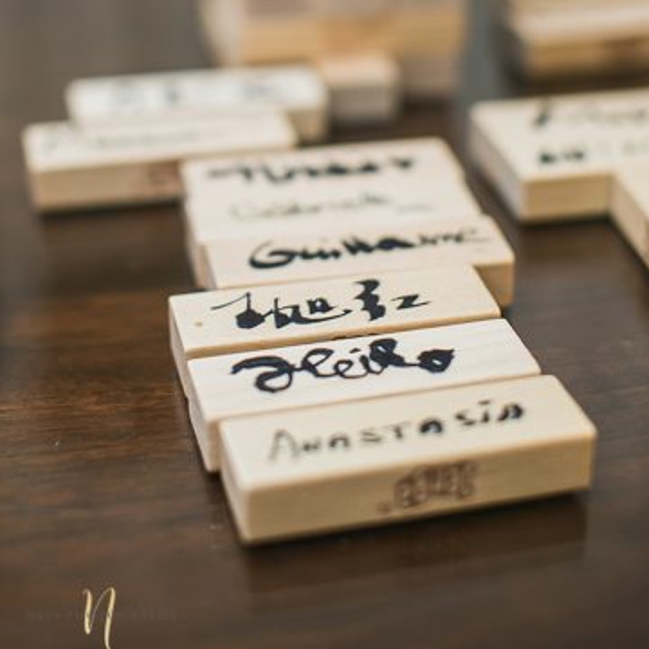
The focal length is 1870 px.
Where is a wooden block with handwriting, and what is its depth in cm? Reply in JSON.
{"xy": [404, 457], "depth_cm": 37.4}
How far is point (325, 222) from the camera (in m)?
0.47
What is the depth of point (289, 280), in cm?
43.9
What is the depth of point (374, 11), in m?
0.56
